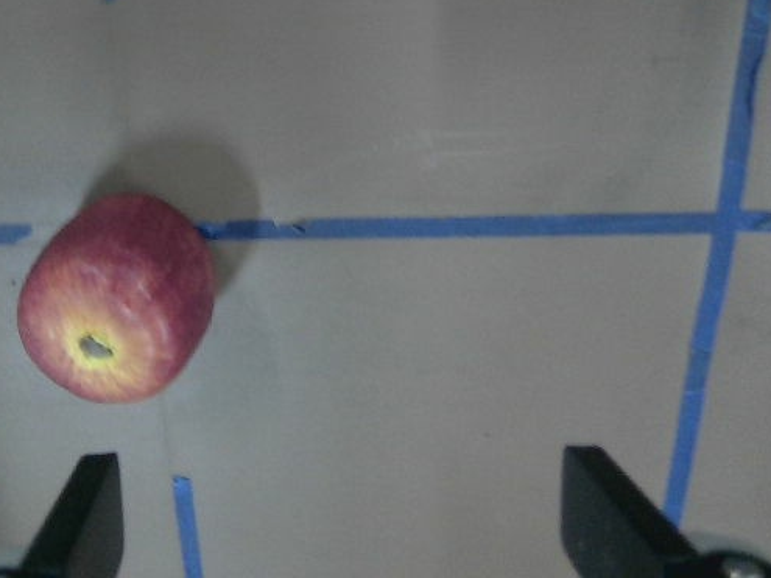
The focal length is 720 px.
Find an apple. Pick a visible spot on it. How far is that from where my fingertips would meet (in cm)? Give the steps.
Where the fingertips would meet: at (337, 466), depth ≈ 16.0 cm
Apple: at (116, 301), depth ≈ 26.4 cm
Ahead = object depth - fingertip depth = 26.4 - 16.0 = 10.4 cm
Right of the fingertips ≈ -7.3 cm
Down from the fingertips ≈ -2.3 cm
Distance = √(ahead² + right² + down²) = √(10.4² + (-7.3)² + (-2.3)²) = 12.9 cm
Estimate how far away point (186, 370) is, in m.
0.346
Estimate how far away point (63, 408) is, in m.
0.359
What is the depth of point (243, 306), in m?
0.331
